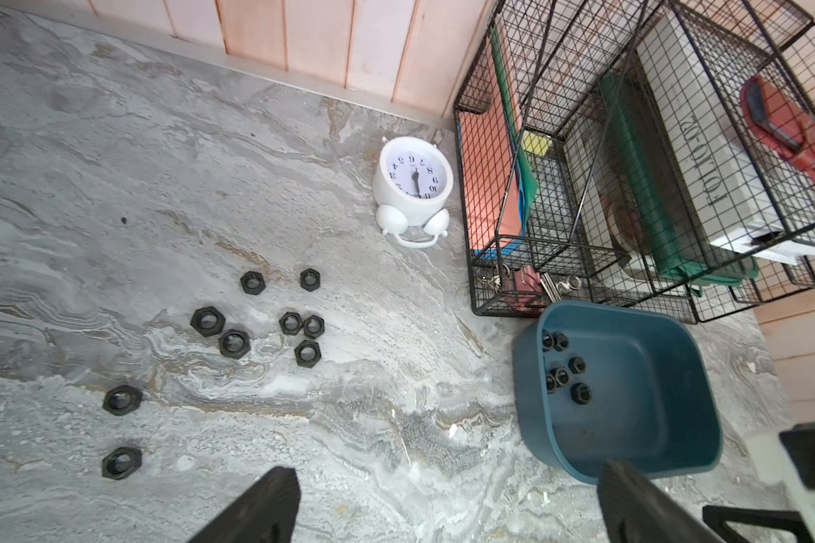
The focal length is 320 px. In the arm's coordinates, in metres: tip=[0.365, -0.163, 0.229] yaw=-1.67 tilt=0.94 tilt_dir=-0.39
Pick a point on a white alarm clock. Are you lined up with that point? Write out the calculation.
White alarm clock: pixel (413, 180)
Going straight down, the gripper lands at: (358, 453)
Gap right in the picture ≈ 0.027 m
Gap up in the picture ≈ 0.261 m
Picture right, in the arm's axes = (cos(yaw), sin(yaw)) = (cos(-1.67), sin(-1.67)) = (-0.099, -0.995)
Picture up, in the arm's axes = (-sin(yaw), cos(yaw)) = (0.995, -0.099)
Move = gap right × picture right + gap up × picture up = 0.027 × (-0.099, -0.995) + 0.261 × (0.995, -0.099) = (0.257, -0.053) m
Goal = tip + move = (0.365, -0.163) + (0.257, -0.053) = (0.622, -0.216) m
Distance to move = √(0.257² + (-0.053)²) = 0.262 m
Lined up (within 0.02 m)? 0.262 ≥ 0.02, so no
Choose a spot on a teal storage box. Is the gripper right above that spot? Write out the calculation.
Teal storage box: pixel (644, 396)
Going straight down, the gripper lands at: (358, 453)
Gap right in the picture ≈ 0.352 m
Gap up in the picture ≈ 0.058 m
Picture right, in the arm's axes = (cos(yaw), sin(yaw)) = (cos(-1.67), sin(-1.67)) = (-0.099, -0.995)
Picture up, in the arm's axes = (-sin(yaw), cos(yaw)) = (0.995, -0.099)
Move = gap right × picture right + gap up × picture up = 0.352 × (-0.099, -0.995) + 0.058 × (0.995, -0.099) = (0.023, -0.356) m
Goal = tip + move = (0.365, -0.163) + (0.023, -0.356) = (0.388, -0.519) m
Distance to move = √(0.023² + (-0.356)²) = 0.357 m
Lined up (within 0.02 m)? 0.357 ≥ 0.02, so no
